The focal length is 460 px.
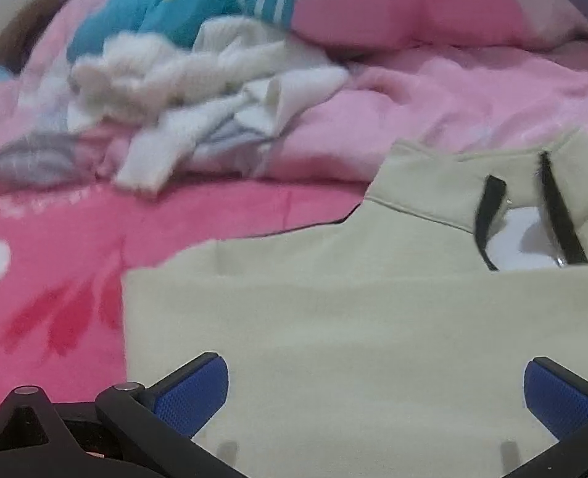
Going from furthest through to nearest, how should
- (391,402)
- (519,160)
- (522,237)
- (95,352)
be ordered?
(519,160)
(522,237)
(95,352)
(391,402)

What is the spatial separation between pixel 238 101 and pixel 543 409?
1.356 feet

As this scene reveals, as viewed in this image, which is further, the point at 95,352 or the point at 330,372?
the point at 95,352

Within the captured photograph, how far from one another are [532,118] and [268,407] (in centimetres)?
34.4

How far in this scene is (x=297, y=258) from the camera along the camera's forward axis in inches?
11.29

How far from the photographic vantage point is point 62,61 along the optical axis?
2.521 ft

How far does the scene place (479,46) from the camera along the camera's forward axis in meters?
0.503

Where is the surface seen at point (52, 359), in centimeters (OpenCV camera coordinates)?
(-15.1, 7.1, 25.0)

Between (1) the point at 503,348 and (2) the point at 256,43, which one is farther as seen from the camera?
(2) the point at 256,43

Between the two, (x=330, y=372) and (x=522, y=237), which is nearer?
(x=330, y=372)

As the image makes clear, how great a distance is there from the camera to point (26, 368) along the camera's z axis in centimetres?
24.5

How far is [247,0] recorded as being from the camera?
52.4cm

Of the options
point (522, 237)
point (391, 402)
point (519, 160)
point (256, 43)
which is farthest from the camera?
point (256, 43)

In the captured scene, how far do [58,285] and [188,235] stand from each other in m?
0.113

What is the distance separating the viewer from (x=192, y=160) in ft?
1.452

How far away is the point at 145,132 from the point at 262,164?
5.86 inches

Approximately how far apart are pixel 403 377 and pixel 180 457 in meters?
0.143

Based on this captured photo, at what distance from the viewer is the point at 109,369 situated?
238mm

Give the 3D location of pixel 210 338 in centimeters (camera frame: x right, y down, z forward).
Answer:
(-4.2, 4.8, 22.3)

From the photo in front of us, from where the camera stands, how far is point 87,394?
0.726 ft

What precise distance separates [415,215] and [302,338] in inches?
4.89

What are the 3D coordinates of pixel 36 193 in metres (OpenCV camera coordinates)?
(-0.321, -0.056, 0.505)

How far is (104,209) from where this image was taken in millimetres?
430
